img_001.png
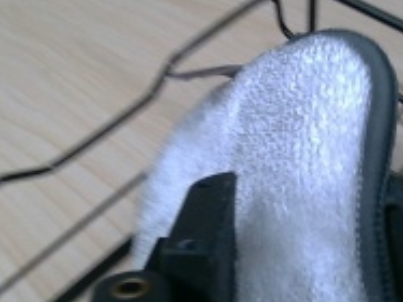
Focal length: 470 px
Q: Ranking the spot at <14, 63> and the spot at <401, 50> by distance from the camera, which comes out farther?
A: spot at <14, 63>
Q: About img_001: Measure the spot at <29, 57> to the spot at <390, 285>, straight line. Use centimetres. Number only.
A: 26.7
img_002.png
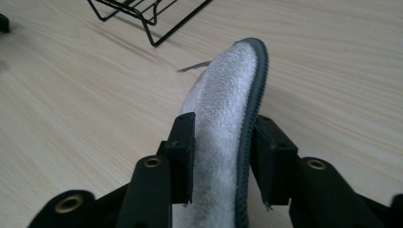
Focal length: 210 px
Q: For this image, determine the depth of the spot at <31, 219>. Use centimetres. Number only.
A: 15.5
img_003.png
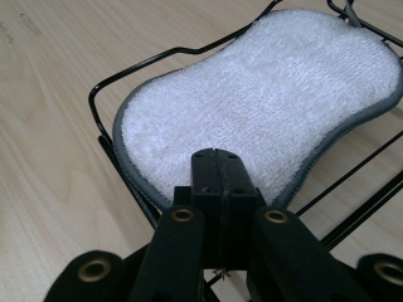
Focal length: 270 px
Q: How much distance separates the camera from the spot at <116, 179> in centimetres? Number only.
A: 17.6
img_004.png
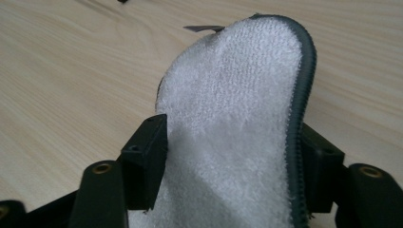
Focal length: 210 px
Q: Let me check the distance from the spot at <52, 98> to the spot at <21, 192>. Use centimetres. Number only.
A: 6.8
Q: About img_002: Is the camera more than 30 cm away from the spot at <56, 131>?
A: No.
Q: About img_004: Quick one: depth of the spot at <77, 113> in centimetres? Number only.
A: 15.0
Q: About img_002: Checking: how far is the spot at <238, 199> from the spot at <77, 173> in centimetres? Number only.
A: 14.8
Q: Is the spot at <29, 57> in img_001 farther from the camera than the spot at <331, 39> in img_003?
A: Yes.
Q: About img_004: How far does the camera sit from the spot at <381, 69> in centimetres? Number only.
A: 13.9
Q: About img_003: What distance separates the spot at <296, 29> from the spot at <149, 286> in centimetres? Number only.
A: 17.1
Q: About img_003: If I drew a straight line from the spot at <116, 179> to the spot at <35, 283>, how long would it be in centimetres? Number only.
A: 7.2
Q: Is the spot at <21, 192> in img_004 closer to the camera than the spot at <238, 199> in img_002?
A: No.
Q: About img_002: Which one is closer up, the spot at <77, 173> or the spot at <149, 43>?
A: spot at <77, 173>
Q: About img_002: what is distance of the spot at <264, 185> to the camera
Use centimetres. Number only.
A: 7.8
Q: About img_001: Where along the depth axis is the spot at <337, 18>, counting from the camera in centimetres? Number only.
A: 27.4
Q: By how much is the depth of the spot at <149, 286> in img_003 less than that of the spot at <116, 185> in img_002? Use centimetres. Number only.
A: 11.2
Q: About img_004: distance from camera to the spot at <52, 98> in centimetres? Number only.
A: 15.8
